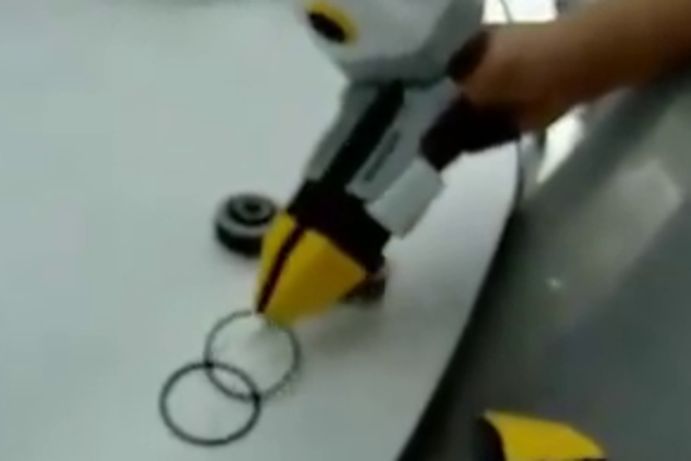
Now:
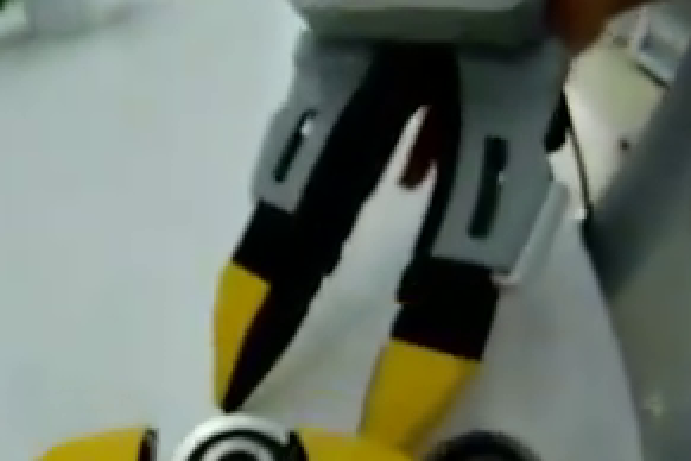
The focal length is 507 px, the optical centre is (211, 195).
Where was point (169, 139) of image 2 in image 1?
[280, 83]
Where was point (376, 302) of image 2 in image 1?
hidden
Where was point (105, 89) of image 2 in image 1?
[248, 41]
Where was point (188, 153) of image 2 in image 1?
[289, 94]
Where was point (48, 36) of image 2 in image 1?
out of view
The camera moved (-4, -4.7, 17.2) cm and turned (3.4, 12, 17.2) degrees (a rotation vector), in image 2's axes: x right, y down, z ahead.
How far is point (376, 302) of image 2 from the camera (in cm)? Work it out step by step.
Same point in image 1: hidden, so can't triangulate
Depth by eye ≈ 19.7 cm
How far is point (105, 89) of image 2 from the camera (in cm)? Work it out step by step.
Same point in image 1: (248, 41)
Lens distortion: small
Without the rotation = (248, 41) rotated by (-3.4, -12, -17.2) degrees = (100, 83)
Parallax in y = 83 - 89 = -6 px, too small to triangulate
Depth by eye ≈ 46.8 cm
